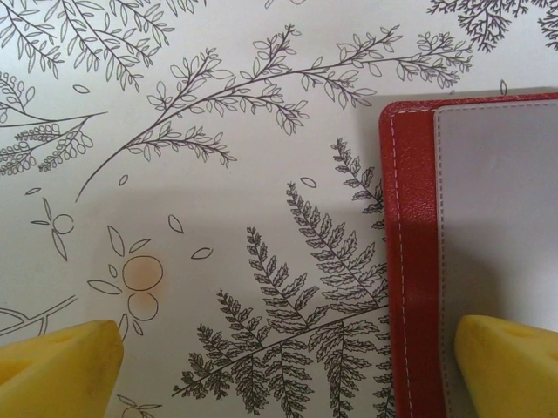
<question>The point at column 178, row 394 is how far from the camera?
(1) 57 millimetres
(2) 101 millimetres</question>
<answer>(2) 101 millimetres</answer>
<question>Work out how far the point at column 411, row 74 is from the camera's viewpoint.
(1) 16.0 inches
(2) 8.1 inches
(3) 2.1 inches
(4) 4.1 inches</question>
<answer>(4) 4.1 inches</answer>
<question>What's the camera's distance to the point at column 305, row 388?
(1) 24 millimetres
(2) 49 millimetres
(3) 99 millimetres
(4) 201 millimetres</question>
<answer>(3) 99 millimetres</answer>
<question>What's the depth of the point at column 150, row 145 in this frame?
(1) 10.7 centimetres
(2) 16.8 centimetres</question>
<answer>(1) 10.7 centimetres</answer>
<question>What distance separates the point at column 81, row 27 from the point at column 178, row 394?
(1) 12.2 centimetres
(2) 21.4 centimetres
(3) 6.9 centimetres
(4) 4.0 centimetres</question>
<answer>(1) 12.2 centimetres</answer>
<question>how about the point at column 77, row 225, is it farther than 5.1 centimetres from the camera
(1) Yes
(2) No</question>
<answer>(1) Yes</answer>
